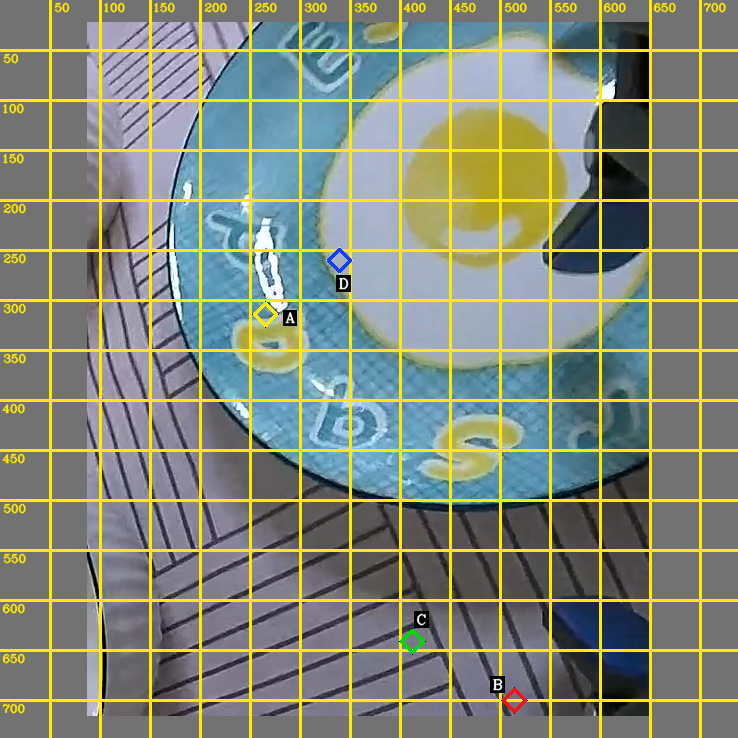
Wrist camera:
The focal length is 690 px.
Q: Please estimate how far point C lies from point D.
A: 12.7cm.
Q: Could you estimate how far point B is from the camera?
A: 19.0cm.
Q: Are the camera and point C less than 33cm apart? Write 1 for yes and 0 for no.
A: 1
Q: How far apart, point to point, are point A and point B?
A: 14.5cm.
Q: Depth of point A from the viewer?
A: 22.4cm.
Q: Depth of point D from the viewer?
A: 23.1cm.
